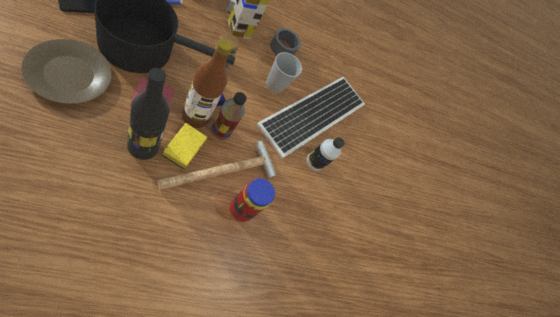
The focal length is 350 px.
- Is the jar seen at (252, 199) less than 10 inches from the camera? Return a boolean.
- false
- Is the pot seen at (141, 31) less than 52 inches from the camera? Return a boolean.
- true
- Is the plate seen at (66, 70) less than 10 inches from the camera? Return a boolean.
- false
